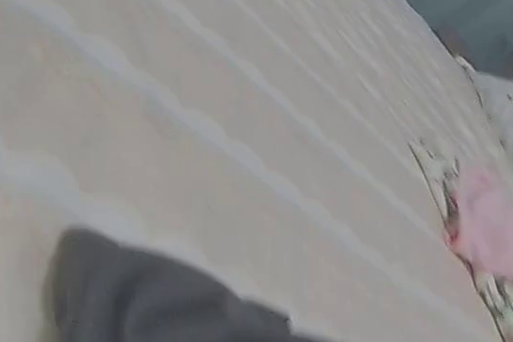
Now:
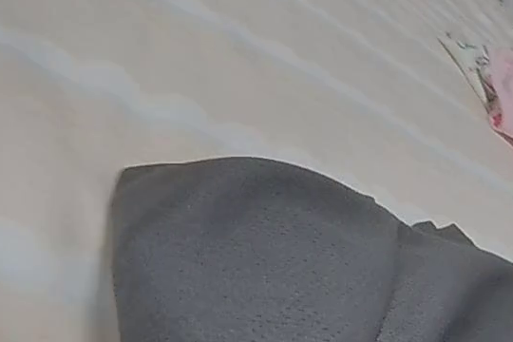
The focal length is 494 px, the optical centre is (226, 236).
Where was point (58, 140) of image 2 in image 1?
out of view
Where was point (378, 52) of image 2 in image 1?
[331, 147]
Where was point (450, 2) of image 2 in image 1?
[433, 109]
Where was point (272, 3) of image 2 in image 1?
[215, 73]
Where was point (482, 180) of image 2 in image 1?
[419, 303]
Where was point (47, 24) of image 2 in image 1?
out of view
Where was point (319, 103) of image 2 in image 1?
[235, 192]
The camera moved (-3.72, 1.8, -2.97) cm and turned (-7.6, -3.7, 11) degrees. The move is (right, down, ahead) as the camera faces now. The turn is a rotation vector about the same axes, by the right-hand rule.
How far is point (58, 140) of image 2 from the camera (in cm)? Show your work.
In image 1: out of view, so can't triangulate
Estimated depth ≈ 14.7 cm
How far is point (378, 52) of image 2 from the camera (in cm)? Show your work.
In image 1: (331, 147)
Lens distortion: too large to triangulate
Estimated depth ≈ 34.4 cm
